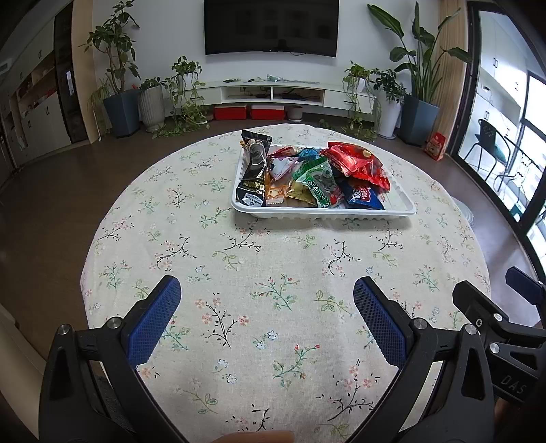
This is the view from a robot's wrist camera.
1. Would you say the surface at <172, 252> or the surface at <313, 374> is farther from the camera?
The surface at <172, 252>
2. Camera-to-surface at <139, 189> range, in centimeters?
33.4 centimeters
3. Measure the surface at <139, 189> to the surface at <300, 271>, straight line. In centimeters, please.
31.1 centimeters
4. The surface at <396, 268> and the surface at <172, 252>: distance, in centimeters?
27.8 centimeters
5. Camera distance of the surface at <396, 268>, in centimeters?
22.2 centimeters
